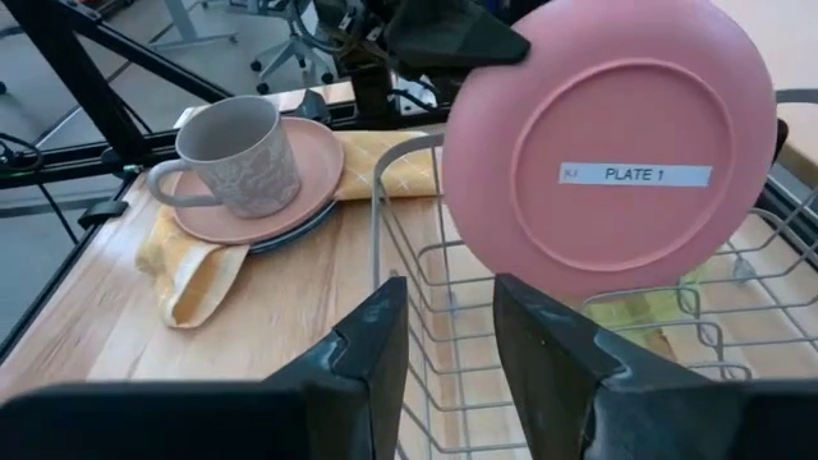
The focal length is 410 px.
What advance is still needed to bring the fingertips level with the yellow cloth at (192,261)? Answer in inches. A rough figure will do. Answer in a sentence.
Ignoring sideways offset, the yellow cloth at (192,261) is ahead of the fingertips along the gripper's axis by 10 inches.

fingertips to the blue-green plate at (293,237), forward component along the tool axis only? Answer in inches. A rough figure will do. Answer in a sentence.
Only counting the approach direction, the blue-green plate at (293,237) is forward of the fingertip plane by 12 inches.

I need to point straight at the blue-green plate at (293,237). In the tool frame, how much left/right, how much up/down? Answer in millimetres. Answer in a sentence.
It's 130 millimetres to the left and 102 millimetres down in the gripper's frame.

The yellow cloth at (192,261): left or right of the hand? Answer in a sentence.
The side of the gripper that the yellow cloth at (192,261) is on is the left.

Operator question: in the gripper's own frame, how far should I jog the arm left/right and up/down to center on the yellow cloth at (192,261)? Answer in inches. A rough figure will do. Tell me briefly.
Shift 8 inches to the left and 4 inches down.

